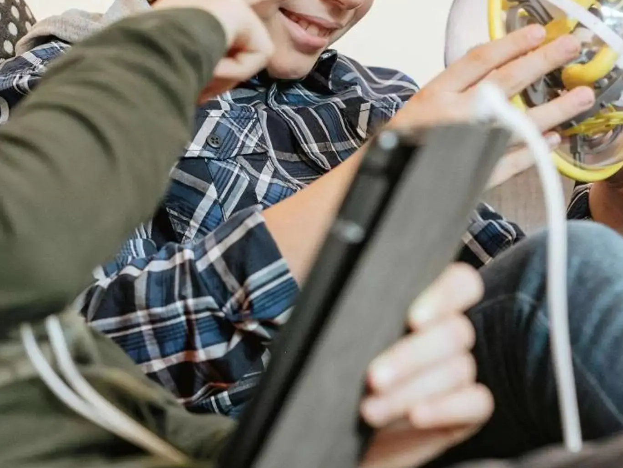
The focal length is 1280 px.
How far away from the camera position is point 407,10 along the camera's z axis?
2.29 m

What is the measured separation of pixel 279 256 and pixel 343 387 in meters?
0.35

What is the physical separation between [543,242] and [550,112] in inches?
4.4

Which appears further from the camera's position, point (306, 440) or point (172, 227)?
point (172, 227)

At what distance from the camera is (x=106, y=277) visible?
111cm

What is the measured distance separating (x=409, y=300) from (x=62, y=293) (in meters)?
0.17

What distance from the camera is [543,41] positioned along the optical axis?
99 centimetres

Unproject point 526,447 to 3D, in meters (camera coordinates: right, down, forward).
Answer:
(0.16, 0.16, 0.97)

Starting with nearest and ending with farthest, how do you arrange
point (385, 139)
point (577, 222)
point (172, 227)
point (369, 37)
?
point (385, 139) → point (577, 222) → point (172, 227) → point (369, 37)

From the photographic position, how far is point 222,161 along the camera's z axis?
48.6 inches

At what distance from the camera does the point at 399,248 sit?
59 centimetres

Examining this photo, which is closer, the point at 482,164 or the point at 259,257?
the point at 482,164

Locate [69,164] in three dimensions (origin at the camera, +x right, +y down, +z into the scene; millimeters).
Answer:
(-121, -35, 649)

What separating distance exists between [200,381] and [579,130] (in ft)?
1.20

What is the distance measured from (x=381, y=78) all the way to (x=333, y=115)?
178 mm

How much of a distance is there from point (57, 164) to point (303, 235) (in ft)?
1.21

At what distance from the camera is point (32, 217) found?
0.63 meters

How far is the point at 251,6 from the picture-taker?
1.00 metres

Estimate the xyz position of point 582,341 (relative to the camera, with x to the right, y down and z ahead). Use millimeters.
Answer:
(179, 71, 847)

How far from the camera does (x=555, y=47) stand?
3.18 ft

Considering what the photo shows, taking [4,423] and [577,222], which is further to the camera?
[577,222]

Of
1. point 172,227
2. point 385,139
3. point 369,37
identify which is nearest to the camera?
point 385,139

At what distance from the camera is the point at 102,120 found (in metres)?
0.67
